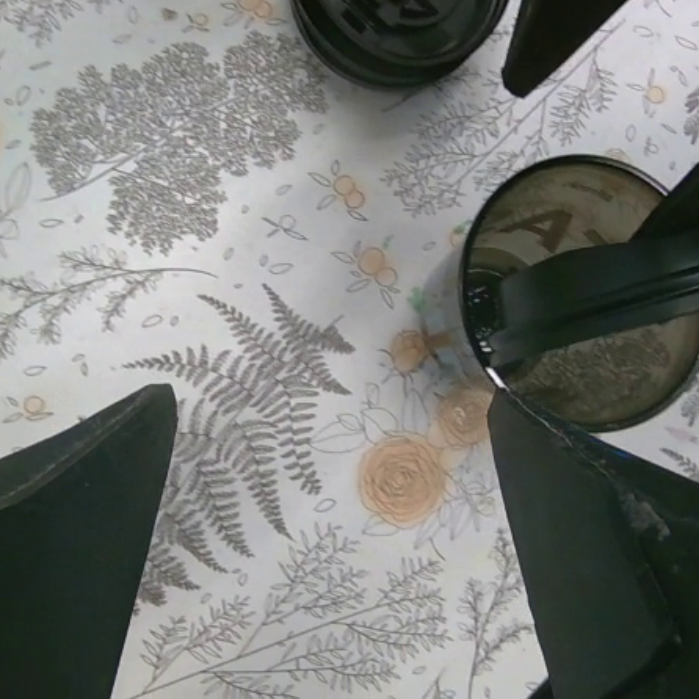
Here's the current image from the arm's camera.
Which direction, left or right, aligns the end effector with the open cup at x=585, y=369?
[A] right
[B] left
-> [A]
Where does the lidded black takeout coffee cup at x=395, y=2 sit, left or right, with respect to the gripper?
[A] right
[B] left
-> [A]
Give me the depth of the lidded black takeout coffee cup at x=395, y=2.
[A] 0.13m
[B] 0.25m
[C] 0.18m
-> [B]
